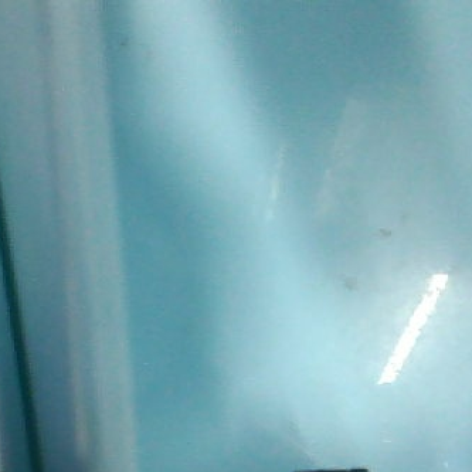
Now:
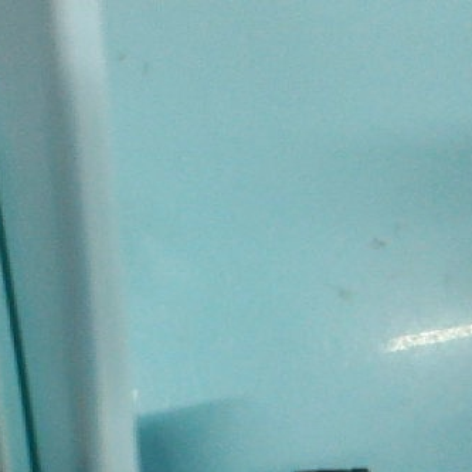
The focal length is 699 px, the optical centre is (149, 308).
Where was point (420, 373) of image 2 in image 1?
[424, 365]
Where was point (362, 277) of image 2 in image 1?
[366, 267]
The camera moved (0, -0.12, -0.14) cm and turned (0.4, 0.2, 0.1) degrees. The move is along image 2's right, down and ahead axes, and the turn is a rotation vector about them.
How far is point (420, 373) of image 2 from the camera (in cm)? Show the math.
In image 1: (424, 365)
Lens distortion: small
With the camera's turn undone = (424, 365) rotated by (-0.4, -0.2, -0.1) degrees = (421, 369)
Disparity in y = 369 - 373 = -4 px, too small to triangulate
Depth by eye: about 19.6 cm
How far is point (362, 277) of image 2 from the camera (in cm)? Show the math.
In image 1: (366, 267)
Lens distortion: small
With the camera's turn undone = (366, 267) rotated by (-0.4, -0.2, -0.1) degrees = (363, 272)
Disparity in y = 272 - 277 = -5 px, too small to triangulate
Depth by eye: about 19.0 cm
